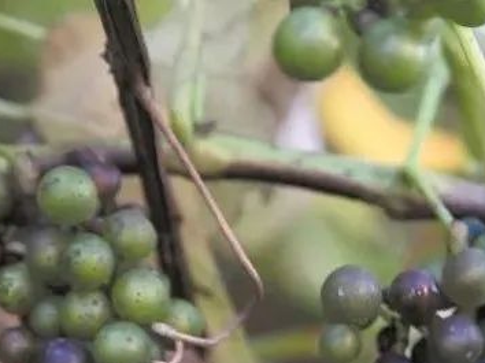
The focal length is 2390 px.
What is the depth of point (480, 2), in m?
0.349
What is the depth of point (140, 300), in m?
0.373
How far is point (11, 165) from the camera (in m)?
0.398
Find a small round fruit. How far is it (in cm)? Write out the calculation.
Pixel: (308, 44)
Edges: (302, 80), (314, 7)
Size in the image = √((314 - 302)² + (80 - 7)²) = 74 px
True size ≈ 1.2 cm
Distance = focal length · true size / size in the image = 2390 · 1.2 / 74 = 38.8 cm
